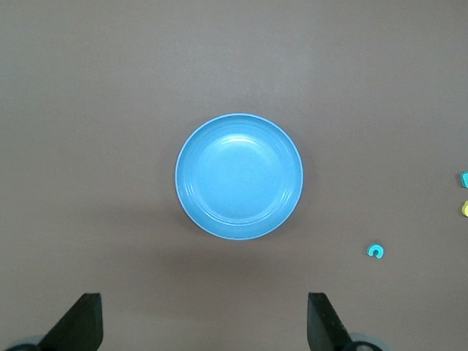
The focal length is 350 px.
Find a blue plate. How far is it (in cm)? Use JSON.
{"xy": [240, 176], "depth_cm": 56.0}
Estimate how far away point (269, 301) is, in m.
0.59
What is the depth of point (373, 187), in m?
0.57
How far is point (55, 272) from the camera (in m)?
0.58
